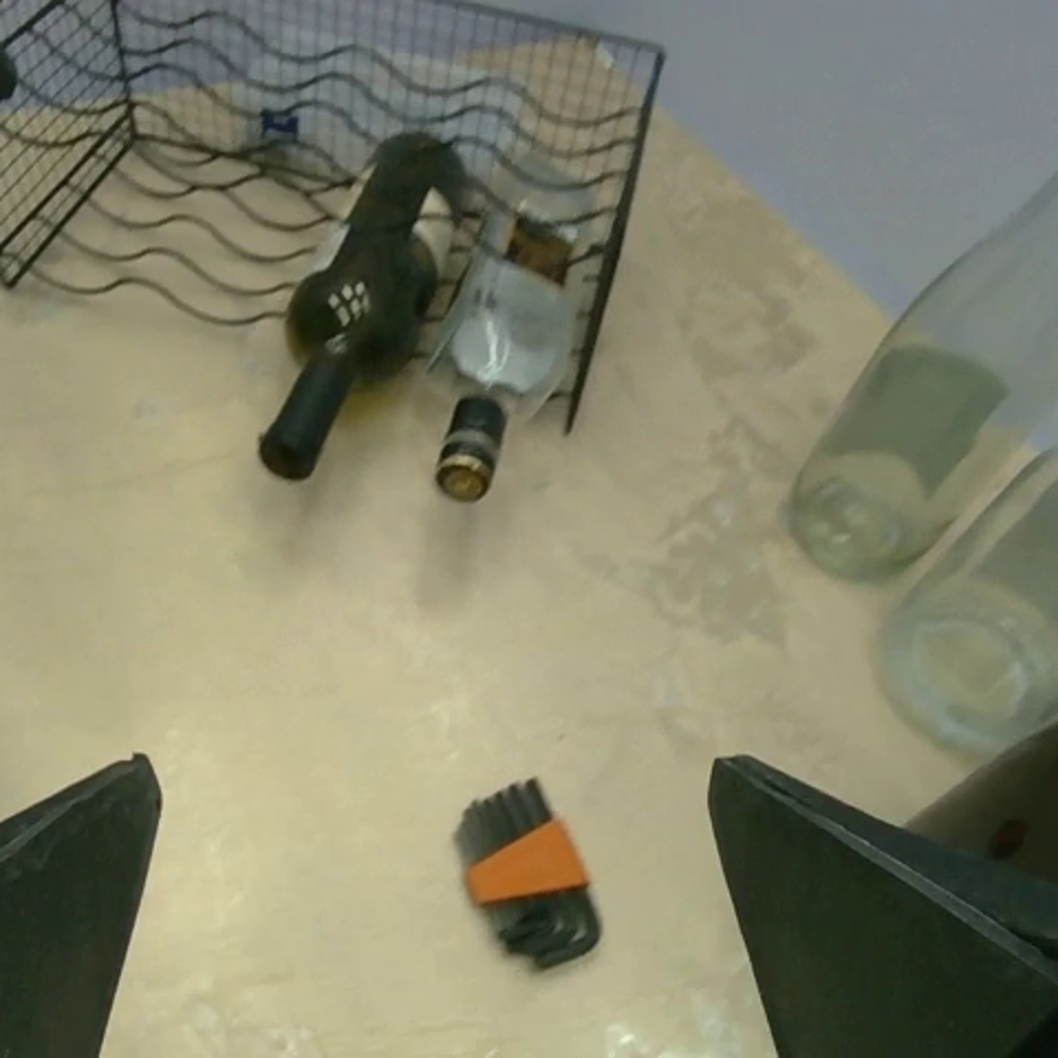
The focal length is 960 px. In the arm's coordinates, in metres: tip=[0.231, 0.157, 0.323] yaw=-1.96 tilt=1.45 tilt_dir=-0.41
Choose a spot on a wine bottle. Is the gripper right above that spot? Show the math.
Wine bottle: pixel (505, 342)
Going straight down, the gripper lands: below the image
Error right in the image ≈ 0.080 m
Error up in the image ≈ 0.377 m
Image right, in the arm's axes = (cos(yaw), sin(yaw)) = (cos(-1.96), sin(-1.96)) = (-0.379, -0.925)
Image up, in the arm's axes = (-sin(yaw), cos(yaw)) = (0.925, -0.379)
Move = error right × image right + error up × image up = 0.080 × (-0.379, -0.925) + 0.377 × (0.925, -0.379) = (0.318, -0.217) m
New position = tip + move = (0.231, 0.157) + (0.318, -0.217) = (0.549, -0.060) m
Distance to move = √(0.318² + (-0.217)²) = 0.385 m
Lined up (within 0.02 m)? 0.385 ≥ 0.02, so no
